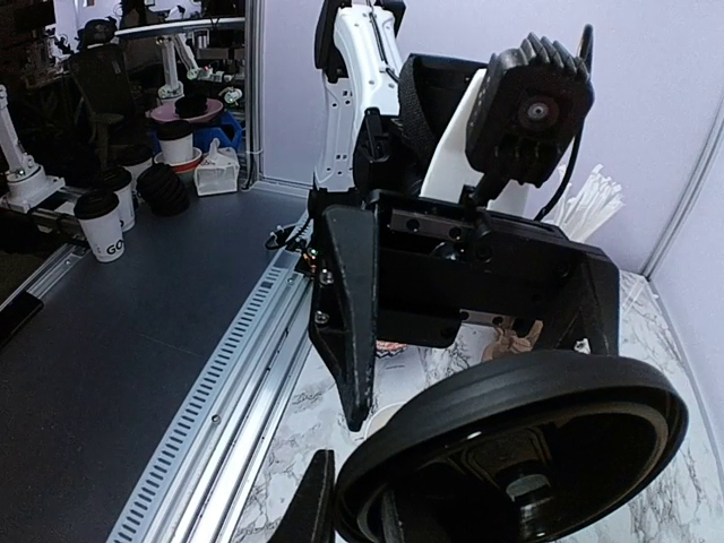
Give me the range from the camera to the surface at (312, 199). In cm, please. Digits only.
63.3
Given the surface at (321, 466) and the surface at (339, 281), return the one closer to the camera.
surface at (321, 466)
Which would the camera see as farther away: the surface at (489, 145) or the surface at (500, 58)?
surface at (489, 145)
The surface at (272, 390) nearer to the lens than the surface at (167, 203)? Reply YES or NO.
YES
